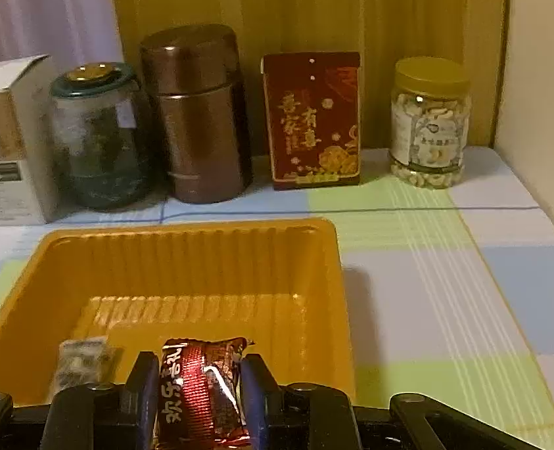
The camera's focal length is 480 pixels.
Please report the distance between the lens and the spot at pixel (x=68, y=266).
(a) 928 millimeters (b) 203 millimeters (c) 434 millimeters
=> (c) 434 millimeters
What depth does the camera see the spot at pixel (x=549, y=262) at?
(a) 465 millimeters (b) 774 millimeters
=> (a) 465 millimeters
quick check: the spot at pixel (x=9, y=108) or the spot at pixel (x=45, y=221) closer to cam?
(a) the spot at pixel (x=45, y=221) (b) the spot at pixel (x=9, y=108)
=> (b) the spot at pixel (x=9, y=108)
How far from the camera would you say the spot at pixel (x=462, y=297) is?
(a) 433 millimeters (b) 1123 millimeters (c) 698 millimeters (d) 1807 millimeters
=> (a) 433 millimeters
